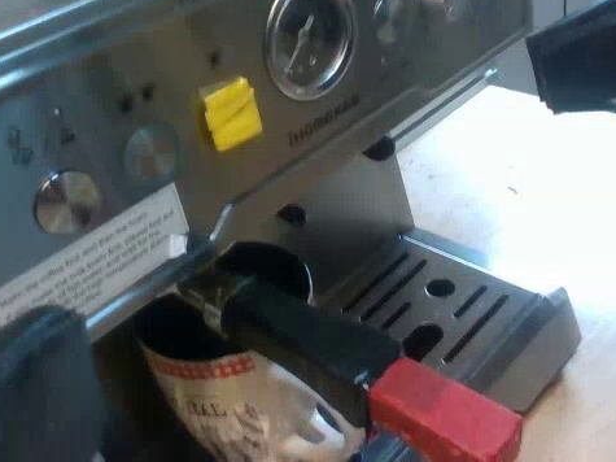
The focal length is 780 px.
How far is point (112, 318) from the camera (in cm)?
24.5
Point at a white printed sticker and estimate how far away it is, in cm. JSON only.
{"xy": [77, 273], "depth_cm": 23.0}
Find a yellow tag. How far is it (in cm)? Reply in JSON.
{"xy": [231, 110], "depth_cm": 25.4}
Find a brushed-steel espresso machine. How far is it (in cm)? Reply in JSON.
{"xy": [101, 33], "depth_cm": 21.4}
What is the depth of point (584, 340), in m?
0.52
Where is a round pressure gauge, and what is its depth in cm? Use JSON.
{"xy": [311, 35], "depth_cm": 27.6}
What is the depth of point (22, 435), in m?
0.10
